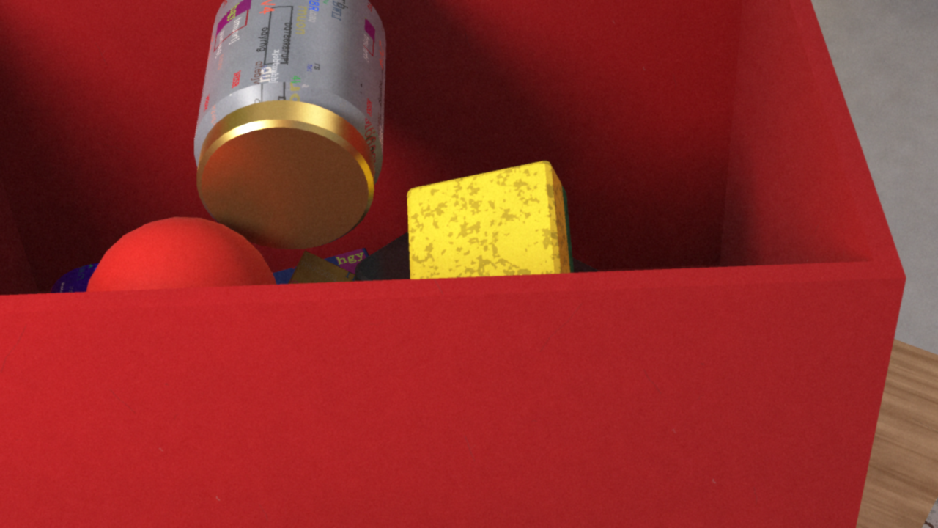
**please estimate depth for the jar at (x=292, y=119)
Options: 33 cm | 53 cm | 138 cm | 86 cm**
53 cm

**Distance of the surface at (x=823, y=3) from the lens?
Options: 555 cm | 272 cm | 134 cm | 1131 cm**
272 cm

**Depth to the surface at (x=746, y=235), please.
Options: 68 cm | 104 cm | 44 cm | 160 cm**
68 cm

**the surface at (x=844, y=70) further from lens than the surface at (x=561, y=9)
Options: No | Yes**
Yes

**What's the 3D distance the jar at (x=292, y=119) to the surface at (x=355, y=262)?
Options: 20 cm | 10 cm**
20 cm

